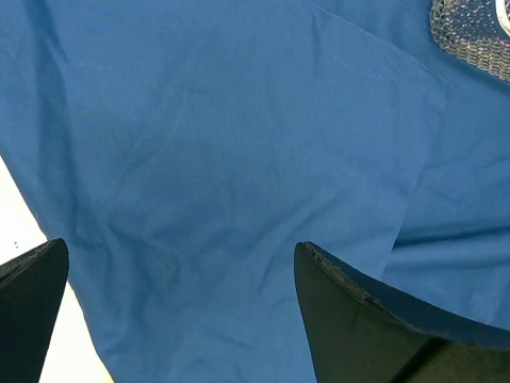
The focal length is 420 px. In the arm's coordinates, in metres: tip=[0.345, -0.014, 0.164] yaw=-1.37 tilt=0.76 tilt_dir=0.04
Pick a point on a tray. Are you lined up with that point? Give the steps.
Tray: pixel (485, 4)
Spot straight below the gripper: (159, 196)
Gap right in the image ≈ 0.185 m
Gap up in the image ≈ 0.117 m
Image right, in the arm's axes = (cos(yaw), sin(yaw)) = (cos(-1.37), sin(-1.37)) = (0.199, -0.980)
Image up, in the arm's axes = (-sin(yaw), cos(yaw)) = (0.980, 0.199)
Move = gap right × image right + gap up × image up = 0.185 × (0.199, -0.980) + 0.117 × (0.980, 0.199) = (0.151, -0.158) m
New position = tip + move = (0.345, -0.014) + (0.151, -0.158) = (0.496, -0.172) m
Length of the move = √(0.151² + (-0.158)²) = 0.219 m
Lined up (within 0.02 m)? 0.219 ≥ 0.02, so no
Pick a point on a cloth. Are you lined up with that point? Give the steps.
Cloth: pixel (209, 122)
Spot straight below the gripper: (159, 196)
Gap right in the image ≈ 0.035 m
Gap up in the image ≈ 0.051 m
Image right, in the arm's axes = (cos(yaw), sin(yaw)) = (cos(-1.37), sin(-1.37)) = (0.199, -0.980)
Image up, in the arm's axes = (-sin(yaw), cos(yaw)) = (0.980, 0.199)
Move = gap right × image right + gap up × image up = 0.035 × (0.199, -0.980) + 0.051 × (0.980, 0.199) = (0.057, -0.024) m
New position = tip + move = (0.345, -0.014) + (0.057, -0.024) = (0.402, -0.038) m
Length of the move = √(0.057² + (-0.024)²) = 0.062 m
Lined up (within 0.02 m)? 0.062 ≥ 0.02, so no
